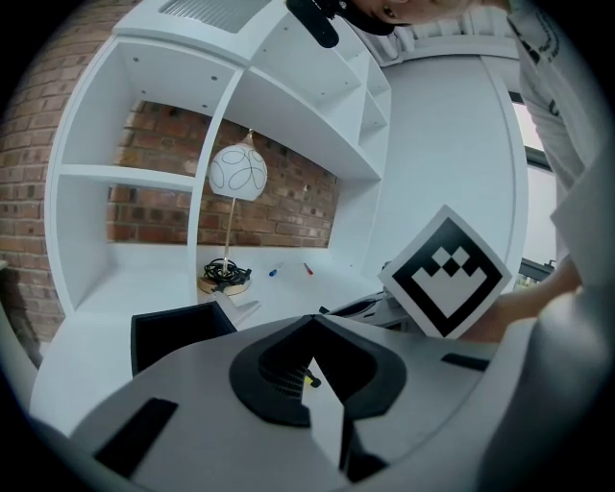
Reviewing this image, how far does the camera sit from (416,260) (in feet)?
0.25

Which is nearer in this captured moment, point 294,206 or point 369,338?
point 369,338

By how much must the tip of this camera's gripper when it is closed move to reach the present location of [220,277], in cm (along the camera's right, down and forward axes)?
(-23.3, 3.2, 21.7)

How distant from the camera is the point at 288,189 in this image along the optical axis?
665 millimetres

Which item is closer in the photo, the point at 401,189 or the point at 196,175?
the point at 196,175

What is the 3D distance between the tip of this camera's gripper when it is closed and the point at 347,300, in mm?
379

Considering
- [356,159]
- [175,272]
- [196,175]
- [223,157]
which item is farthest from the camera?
[356,159]

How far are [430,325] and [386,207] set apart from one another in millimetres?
696

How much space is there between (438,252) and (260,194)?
2.041ft

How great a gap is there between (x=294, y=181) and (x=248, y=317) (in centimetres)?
61.3

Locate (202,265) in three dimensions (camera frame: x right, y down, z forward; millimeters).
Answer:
(-358, 74, 416)

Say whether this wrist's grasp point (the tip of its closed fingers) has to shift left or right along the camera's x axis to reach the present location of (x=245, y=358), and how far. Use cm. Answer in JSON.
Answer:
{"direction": "left", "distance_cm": 3.6}

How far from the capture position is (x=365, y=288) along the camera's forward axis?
57.4 centimetres

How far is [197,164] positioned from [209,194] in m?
0.11

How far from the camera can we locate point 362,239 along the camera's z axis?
729 millimetres

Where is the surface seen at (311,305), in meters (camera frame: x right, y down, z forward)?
(0.004, 0.171, 0.383)

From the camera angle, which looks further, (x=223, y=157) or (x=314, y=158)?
(x=314, y=158)

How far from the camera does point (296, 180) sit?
2.230 feet

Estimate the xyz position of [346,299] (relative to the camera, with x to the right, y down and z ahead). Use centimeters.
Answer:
(11.9, 18.4, 45.3)

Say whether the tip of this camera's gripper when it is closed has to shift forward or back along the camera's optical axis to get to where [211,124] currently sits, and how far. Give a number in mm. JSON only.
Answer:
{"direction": "forward", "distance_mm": 67}

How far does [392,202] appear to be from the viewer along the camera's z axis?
2.057ft

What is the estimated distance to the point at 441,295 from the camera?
6.3 centimetres

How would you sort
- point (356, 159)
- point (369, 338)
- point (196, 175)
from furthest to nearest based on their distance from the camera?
point (356, 159)
point (196, 175)
point (369, 338)

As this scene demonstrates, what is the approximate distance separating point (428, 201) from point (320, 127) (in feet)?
1.74

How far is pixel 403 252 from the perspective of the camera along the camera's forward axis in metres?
0.08

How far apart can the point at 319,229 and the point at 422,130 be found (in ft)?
2.58

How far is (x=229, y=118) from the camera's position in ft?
1.14
